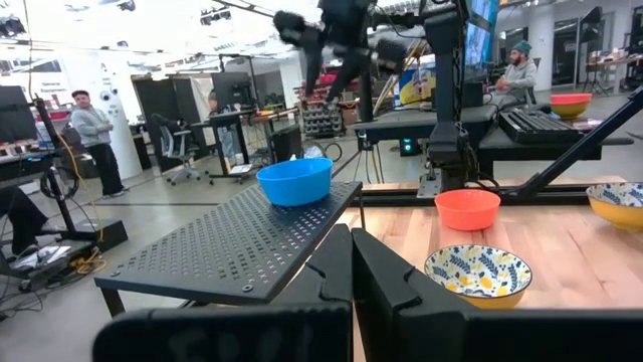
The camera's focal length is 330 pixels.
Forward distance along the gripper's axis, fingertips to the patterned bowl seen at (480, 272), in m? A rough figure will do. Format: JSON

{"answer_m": 0.24}

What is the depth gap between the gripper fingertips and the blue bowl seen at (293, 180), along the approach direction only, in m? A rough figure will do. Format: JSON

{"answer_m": 0.32}

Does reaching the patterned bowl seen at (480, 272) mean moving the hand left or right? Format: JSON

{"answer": "right"}

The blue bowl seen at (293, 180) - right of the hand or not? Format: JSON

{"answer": false}

